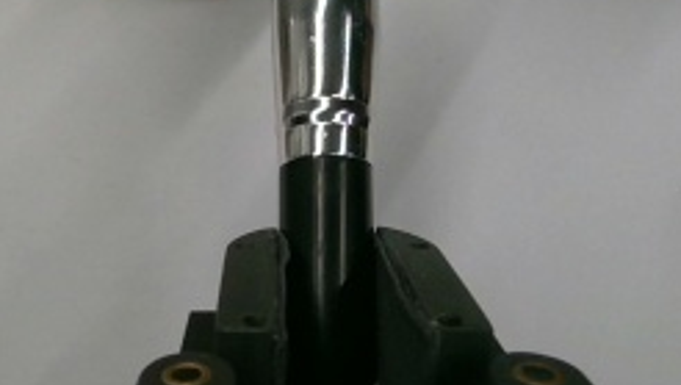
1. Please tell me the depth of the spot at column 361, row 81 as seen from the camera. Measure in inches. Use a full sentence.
Measured from the camera, the spot at column 361, row 81 is 3.6 in away.
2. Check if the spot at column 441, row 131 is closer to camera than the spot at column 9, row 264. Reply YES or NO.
NO
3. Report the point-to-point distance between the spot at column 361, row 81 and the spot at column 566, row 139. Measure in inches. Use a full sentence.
The segment joining the spot at column 361, row 81 and the spot at column 566, row 139 has a length of 4.9 in.
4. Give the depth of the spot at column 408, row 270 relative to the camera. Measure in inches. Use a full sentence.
Seen from the camera, the spot at column 408, row 270 lies at a depth of 3.2 in.
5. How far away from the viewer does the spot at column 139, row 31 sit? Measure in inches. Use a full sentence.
In camera coordinates, the spot at column 139, row 31 has a depth of 8.6 in.
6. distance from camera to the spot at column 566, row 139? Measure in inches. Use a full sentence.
Relative to the camera, the spot at column 566, row 139 sits at a depth of 7.8 in.
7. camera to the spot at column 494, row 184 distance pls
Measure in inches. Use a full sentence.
The photo places the spot at column 494, row 184 at a depth of 7.4 in.
